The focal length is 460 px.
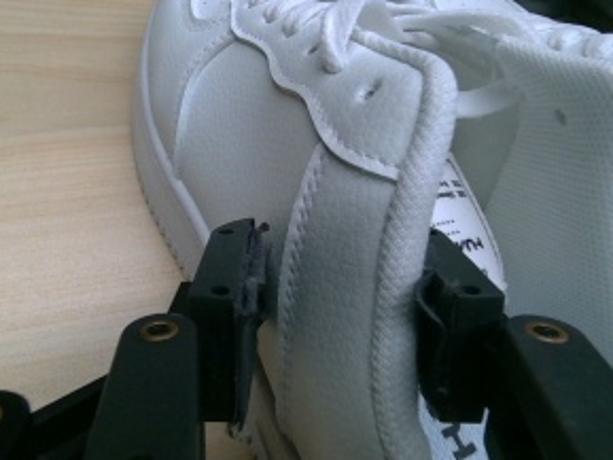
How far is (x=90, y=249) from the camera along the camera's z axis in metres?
0.154

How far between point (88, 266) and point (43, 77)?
0.095 meters

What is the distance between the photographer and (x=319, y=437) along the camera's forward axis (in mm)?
96

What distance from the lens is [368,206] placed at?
83mm

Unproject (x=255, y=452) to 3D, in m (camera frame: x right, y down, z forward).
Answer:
(-0.015, 0.065, 0.132)

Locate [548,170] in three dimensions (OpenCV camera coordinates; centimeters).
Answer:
(6.0, -1.5, 11.8)

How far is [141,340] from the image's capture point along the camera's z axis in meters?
0.064

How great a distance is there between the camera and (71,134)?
0.584 ft

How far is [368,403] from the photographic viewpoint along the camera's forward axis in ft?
0.248

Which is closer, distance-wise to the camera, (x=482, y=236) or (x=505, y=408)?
(x=505, y=408)

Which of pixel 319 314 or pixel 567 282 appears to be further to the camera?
pixel 567 282

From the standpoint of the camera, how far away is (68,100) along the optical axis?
0.187 m

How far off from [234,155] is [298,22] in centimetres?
3.7

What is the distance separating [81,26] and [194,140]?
129 mm

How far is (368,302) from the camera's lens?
0.074 metres

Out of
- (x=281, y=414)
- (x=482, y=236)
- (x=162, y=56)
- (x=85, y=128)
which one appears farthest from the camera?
(x=85, y=128)

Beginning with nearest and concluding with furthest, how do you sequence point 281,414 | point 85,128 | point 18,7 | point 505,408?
point 505,408
point 281,414
point 85,128
point 18,7

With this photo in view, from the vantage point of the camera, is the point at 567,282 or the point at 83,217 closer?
the point at 567,282

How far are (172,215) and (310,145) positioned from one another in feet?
0.260

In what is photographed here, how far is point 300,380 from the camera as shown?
0.285 ft

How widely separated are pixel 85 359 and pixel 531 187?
0.131 metres

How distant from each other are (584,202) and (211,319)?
9.2cm

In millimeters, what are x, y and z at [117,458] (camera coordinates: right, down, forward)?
(-19, 24, 46)
